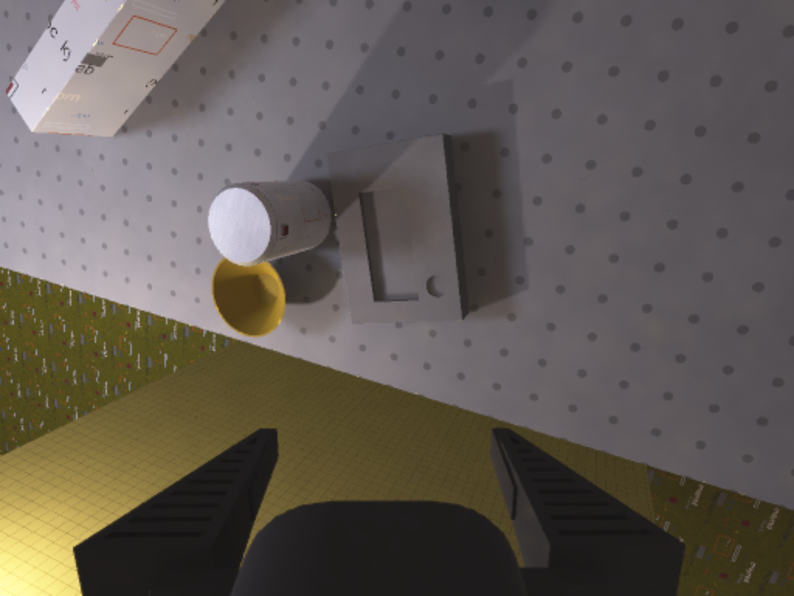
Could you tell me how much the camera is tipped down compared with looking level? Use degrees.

about 65 degrees

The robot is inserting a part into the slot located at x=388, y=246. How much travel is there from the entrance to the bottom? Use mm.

about 7 mm

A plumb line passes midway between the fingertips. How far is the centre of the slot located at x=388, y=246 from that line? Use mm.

about 126 mm

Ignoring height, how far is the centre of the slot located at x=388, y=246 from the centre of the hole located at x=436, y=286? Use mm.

about 60 mm

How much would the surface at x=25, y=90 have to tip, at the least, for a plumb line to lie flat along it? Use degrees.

about 90 degrees

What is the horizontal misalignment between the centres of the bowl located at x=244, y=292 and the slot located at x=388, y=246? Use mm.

about 174 mm

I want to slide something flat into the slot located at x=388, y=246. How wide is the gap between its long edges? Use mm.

about 48 mm

